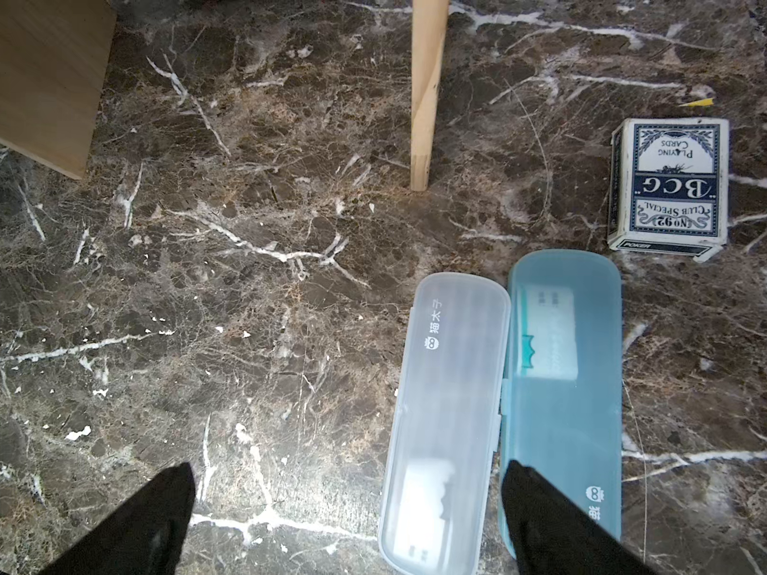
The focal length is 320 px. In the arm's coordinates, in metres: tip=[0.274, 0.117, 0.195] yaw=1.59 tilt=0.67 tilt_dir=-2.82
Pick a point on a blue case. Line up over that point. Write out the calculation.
Blue case: at (570, 378)
Spot straight below the gripper: (394, 400)
Error right in the image ≈ 0.129 m
Error up in the image ≈ 0.020 m
Image right, in the arm's axes = (cos(yaw), sin(yaw)) = (cos(1.59), sin(1.59)) = (-0.019, 1.000)
Image up, in the arm's axes = (-sin(yaw), cos(yaw)) = (-1.000, -0.019)
Move = error right * image right + error up * image up = 0.129 * (-0.019, 1.000) + 0.020 * (-1.000, -0.019) = (-0.022, 0.129) m
Target = tip + move = (0.274, 0.117) + (-0.022, 0.129) = (0.252, 0.246) m
Length of the move = sqrt((-0.022)^2 + 0.129^2) = 0.131 m
Already lined up (within 0.02 m)? 0.131 >= 0.02, so no
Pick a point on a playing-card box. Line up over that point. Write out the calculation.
Playing-card box: at (670, 188)
Spot straight below the gripper: (394, 400)
Error right in the image ≈ 0.206 m
Error up in the image ≈ 0.150 m
Image right, in the arm's axes = (cos(yaw), sin(yaw)) = (cos(1.59), sin(1.59)) = (-0.019, 1.000)
Image up, in the arm's axes = (-sin(yaw), cos(yaw)) = (-1.000, -0.019)
Move = error right * image right + error up * image up = 0.206 * (-0.019, 1.000) + 0.150 * (-1.000, -0.019) = (-0.154, 0.203) m
Target = tip + move = (0.274, 0.117) + (-0.154, 0.203) = (0.120, 0.320) m
Length of the move = sqrt((-0.154)^2 + 0.203^2) = 0.255 m
Already lined up (within 0.02 m)? 0.255 >= 0.02, so no
